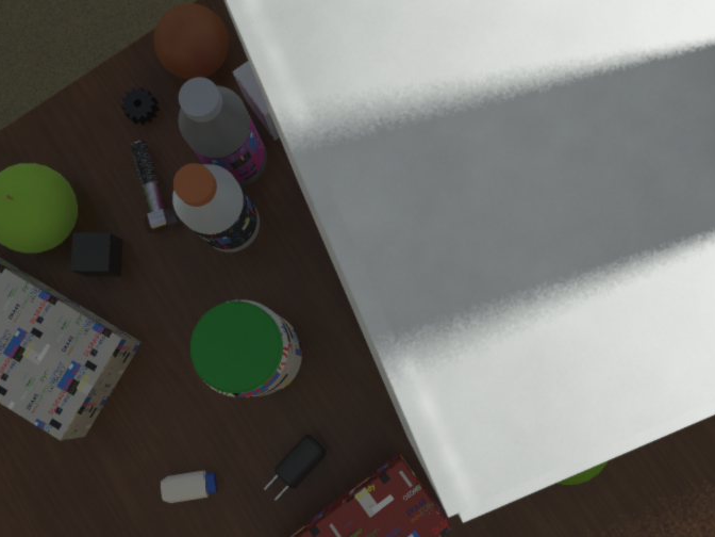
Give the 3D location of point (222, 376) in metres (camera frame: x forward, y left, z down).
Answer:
(0.569, 0.098, 0.079)

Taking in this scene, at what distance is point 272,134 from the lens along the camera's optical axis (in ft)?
2.34

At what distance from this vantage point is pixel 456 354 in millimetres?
270

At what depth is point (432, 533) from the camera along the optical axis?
60.6 cm

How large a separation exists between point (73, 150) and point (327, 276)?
0.27 metres

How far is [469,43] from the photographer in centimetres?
28.7

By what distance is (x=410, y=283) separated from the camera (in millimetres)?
274

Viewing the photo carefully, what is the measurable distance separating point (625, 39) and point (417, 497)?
0.42 meters

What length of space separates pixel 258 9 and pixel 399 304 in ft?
0.40

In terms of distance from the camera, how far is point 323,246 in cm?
71.5

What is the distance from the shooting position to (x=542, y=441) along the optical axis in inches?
10.44

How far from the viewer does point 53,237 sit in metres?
0.68

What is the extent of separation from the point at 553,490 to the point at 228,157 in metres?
0.39

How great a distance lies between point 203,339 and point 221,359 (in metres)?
0.02

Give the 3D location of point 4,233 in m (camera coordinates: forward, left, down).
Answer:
(0.661, 0.300, -0.029)

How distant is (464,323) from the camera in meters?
0.27

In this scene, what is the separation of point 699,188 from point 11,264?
2.037ft

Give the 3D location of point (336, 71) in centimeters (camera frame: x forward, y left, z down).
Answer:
(28.7, 0.8, -7.2)
